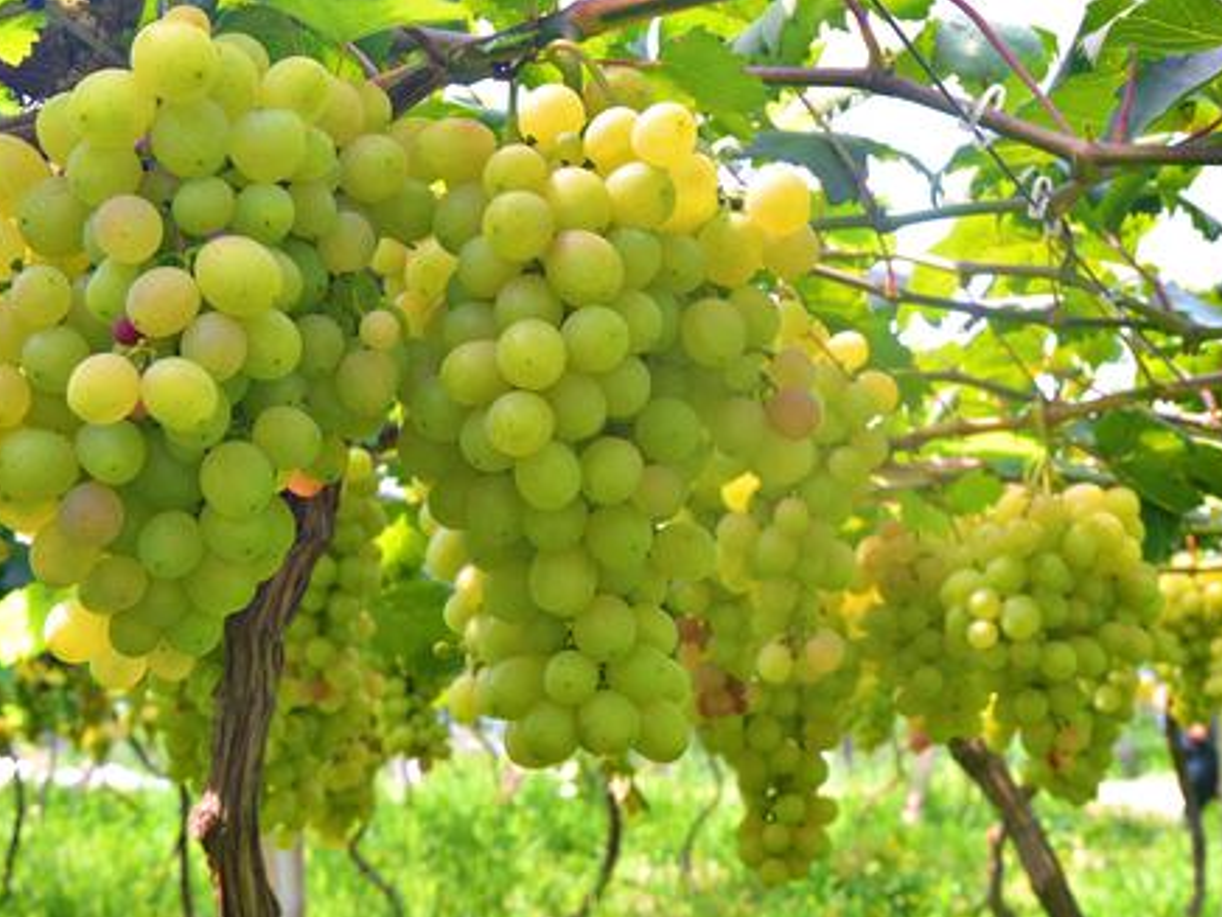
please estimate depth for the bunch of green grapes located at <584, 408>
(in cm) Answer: 61.2 cm.
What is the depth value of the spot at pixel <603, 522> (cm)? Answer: It's about 63.0 cm away.
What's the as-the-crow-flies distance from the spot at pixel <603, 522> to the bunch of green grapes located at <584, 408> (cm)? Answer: My estimate is 4.4 cm.
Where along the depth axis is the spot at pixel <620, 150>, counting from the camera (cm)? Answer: 63.5 cm from the camera.
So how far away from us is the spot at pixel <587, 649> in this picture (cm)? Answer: I'd say 62.7 cm.
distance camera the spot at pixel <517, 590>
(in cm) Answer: Somewhere near 64.0 cm.
